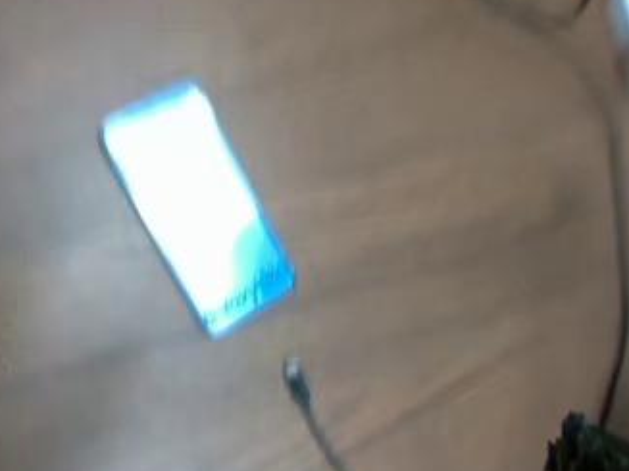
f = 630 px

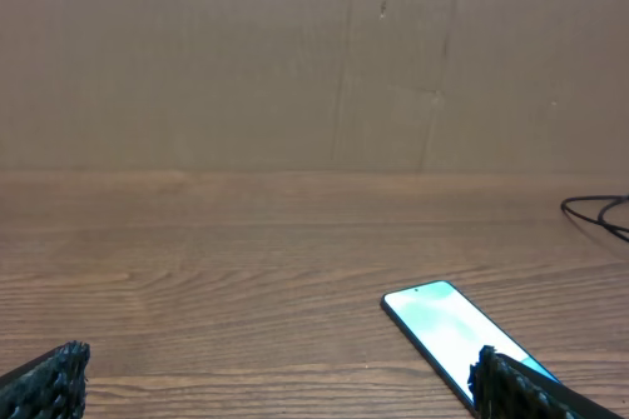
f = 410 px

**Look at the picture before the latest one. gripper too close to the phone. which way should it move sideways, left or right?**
right

